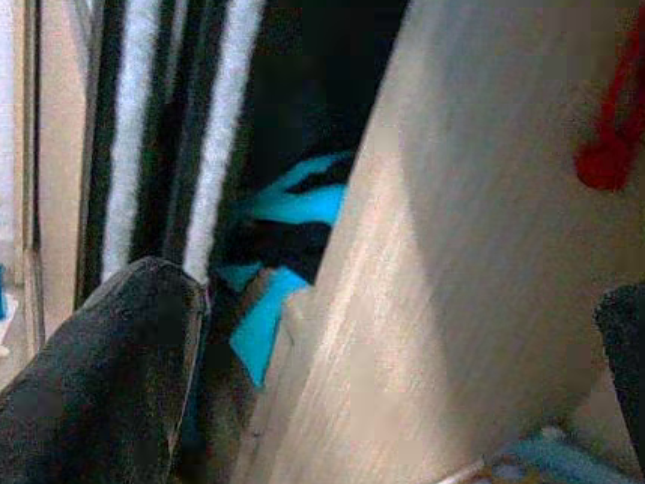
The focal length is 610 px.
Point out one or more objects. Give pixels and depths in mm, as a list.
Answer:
- upright light wood partition (469, 214): 396 mm

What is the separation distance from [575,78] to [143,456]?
13.79 inches

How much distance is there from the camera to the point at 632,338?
0.087 m

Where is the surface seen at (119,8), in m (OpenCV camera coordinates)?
(-0.075, -0.087, 0.235)

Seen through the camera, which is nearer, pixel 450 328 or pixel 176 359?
pixel 176 359

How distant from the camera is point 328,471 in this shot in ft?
1.704

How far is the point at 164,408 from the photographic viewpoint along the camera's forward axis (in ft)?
0.275

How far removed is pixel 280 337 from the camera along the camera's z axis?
470mm

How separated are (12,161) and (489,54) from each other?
1.030 m

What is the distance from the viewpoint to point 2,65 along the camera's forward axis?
1.037 m

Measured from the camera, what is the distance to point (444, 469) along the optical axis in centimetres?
60.6

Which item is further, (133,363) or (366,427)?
(366,427)

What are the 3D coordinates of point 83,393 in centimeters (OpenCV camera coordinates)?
(-2.5, 1.6, 6.4)

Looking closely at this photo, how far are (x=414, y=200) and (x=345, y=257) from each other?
0.056m

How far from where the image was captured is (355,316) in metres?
0.414

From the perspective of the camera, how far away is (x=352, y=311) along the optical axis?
0.410 meters

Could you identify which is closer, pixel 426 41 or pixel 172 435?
pixel 172 435

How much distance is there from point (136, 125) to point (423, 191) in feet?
0.590
